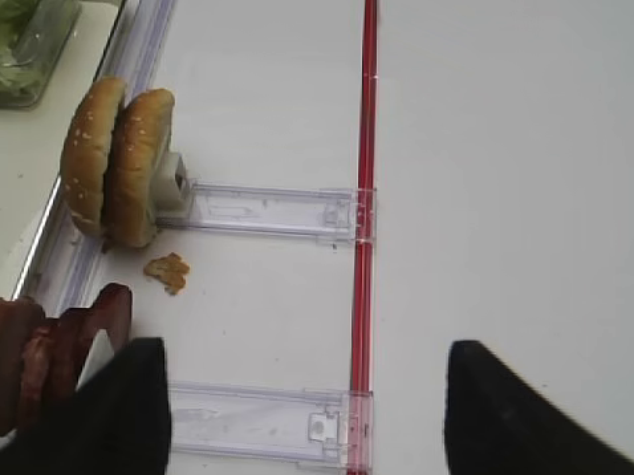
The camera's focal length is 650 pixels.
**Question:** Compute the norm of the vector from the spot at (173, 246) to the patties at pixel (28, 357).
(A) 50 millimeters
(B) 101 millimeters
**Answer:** B

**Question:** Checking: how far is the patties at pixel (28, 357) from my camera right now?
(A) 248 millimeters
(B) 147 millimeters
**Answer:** A

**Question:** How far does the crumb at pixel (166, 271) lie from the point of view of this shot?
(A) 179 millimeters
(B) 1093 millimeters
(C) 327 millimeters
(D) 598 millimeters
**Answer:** C

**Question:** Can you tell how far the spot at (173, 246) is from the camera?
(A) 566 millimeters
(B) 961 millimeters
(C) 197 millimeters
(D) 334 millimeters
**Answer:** D

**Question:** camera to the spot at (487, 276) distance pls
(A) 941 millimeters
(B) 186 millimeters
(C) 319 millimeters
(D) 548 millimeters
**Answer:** C

